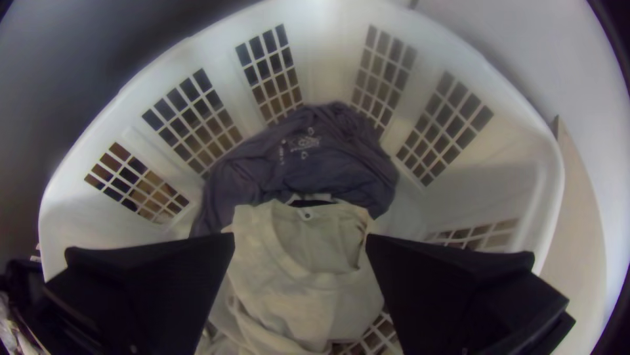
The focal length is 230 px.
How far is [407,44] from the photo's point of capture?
0.726 ft

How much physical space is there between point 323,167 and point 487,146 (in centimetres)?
26.1

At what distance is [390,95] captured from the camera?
1.000 ft

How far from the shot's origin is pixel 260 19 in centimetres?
23.8

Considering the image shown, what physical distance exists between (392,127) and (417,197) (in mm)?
130

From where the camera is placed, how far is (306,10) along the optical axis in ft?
0.827

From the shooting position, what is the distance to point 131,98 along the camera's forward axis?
0.203 metres

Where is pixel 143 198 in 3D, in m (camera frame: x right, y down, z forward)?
(-0.252, 0.028, 0.303)

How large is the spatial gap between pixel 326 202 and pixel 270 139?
0.472 feet

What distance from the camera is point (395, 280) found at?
0.262 ft

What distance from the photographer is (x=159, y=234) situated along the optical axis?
1.179 ft

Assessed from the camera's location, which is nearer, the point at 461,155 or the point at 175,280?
the point at 175,280

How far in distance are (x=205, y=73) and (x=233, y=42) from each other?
0.055 m

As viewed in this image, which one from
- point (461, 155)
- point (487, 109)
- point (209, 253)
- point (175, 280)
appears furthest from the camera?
point (461, 155)

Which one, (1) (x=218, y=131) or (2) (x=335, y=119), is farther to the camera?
(2) (x=335, y=119)

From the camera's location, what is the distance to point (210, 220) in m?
0.374

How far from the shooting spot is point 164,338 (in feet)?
0.156

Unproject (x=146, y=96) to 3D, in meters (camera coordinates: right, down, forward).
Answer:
(-0.185, -0.104, 0.215)

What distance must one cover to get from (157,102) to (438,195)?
42.8 cm

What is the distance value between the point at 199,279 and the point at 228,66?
276mm

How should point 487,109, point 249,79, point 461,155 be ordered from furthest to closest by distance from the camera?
point 249,79 → point 461,155 → point 487,109

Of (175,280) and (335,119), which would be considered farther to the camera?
(335,119)

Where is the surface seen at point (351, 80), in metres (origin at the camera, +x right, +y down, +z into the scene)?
(0.086, -0.167, 0.342)
